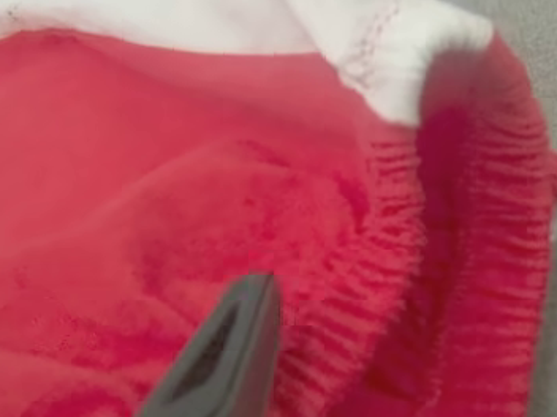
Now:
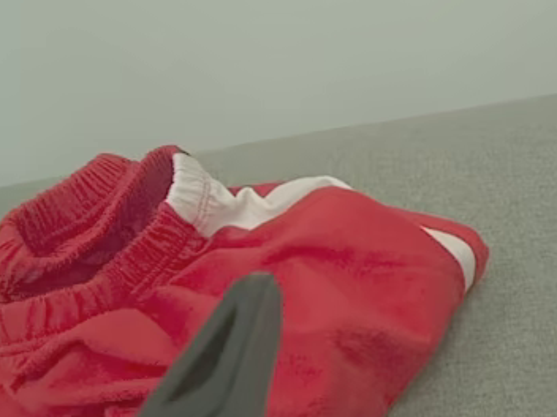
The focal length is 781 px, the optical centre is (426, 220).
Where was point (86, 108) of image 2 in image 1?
out of view
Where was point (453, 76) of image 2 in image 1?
out of view
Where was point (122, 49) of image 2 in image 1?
out of view
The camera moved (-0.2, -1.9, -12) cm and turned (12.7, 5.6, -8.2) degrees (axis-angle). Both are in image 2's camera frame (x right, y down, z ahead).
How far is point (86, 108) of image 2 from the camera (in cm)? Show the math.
Same point in image 1: out of view, so can't triangulate
Depth ≈ 66.0 cm
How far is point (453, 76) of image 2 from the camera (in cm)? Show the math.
Same point in image 1: out of view, so can't triangulate
Depth ≈ 63.9 cm
